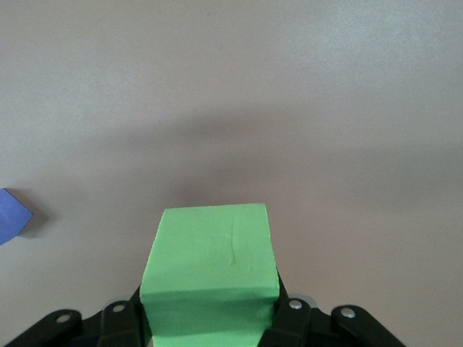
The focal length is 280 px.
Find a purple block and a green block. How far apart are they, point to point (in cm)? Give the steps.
Purple block: at (15, 216), depth ≈ 39.2 cm
Green block: at (210, 289), depth ≈ 11.3 cm
Difference across the image ≈ 29.9 cm
Depth difference = 39.2 − 11.3 = 27.9 cm
Total distance = √(difference across the image² + depth difference²) = √(29.9² + 27.9²) = 40.9 cm
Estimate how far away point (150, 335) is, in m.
0.13
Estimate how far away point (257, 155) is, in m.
0.33
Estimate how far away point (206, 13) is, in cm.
28.9
